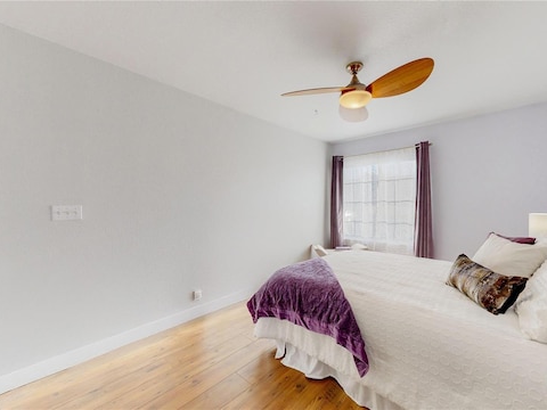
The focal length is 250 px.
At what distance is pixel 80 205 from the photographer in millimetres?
2216

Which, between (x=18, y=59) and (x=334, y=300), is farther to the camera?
(x=18, y=59)

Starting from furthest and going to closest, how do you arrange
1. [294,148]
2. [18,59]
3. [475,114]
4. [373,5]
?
[294,148] → [475,114] → [18,59] → [373,5]

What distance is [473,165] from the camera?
3021 mm

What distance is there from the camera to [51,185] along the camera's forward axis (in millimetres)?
2102

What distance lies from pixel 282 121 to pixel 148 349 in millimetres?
2963

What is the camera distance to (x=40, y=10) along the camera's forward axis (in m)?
1.76

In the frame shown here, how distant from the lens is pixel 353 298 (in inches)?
61.5

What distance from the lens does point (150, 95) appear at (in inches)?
101

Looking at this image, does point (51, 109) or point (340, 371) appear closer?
point (340, 371)

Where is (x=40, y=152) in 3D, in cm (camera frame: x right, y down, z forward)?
(-165, -38, 205)

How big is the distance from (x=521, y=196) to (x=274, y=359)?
10.8 ft

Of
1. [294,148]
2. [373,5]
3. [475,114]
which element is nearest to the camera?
[373,5]

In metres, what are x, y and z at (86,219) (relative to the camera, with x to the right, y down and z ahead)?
(-1.48, 0.12, 2.25)

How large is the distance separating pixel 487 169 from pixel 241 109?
321 cm

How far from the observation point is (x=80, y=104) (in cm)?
221

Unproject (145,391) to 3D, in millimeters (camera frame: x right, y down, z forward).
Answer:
(-832, 1246, 1812)

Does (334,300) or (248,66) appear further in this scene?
(248,66)

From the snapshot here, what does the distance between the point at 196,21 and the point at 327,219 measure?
3.63 meters

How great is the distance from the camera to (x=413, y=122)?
3338 millimetres

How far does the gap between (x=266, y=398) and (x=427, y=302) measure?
46.9 inches

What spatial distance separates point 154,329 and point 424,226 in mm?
3484

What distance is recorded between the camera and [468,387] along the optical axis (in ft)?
3.32
